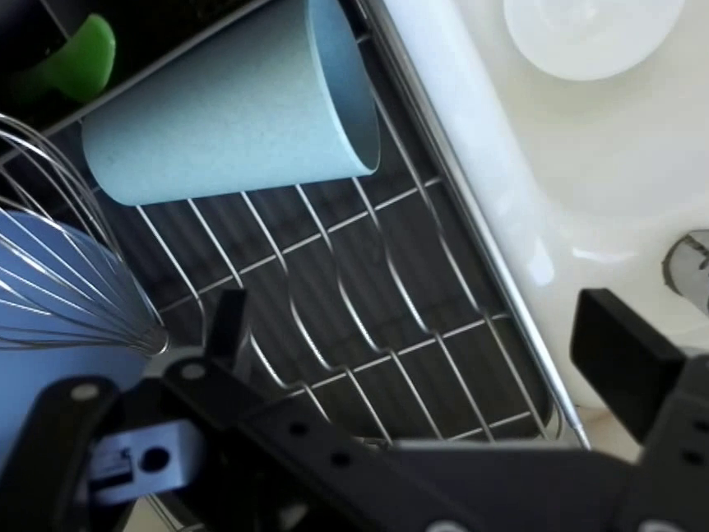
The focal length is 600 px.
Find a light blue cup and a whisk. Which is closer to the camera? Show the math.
Light blue cup: at (251, 117), depth ≈ 24.7 cm
Whisk: at (31, 288), depth ≈ 35.0 cm
Comparison: 24.7 < 35.0
Answer: light blue cup
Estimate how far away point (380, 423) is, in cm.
38.9
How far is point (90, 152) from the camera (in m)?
0.286
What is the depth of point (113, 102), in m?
0.277
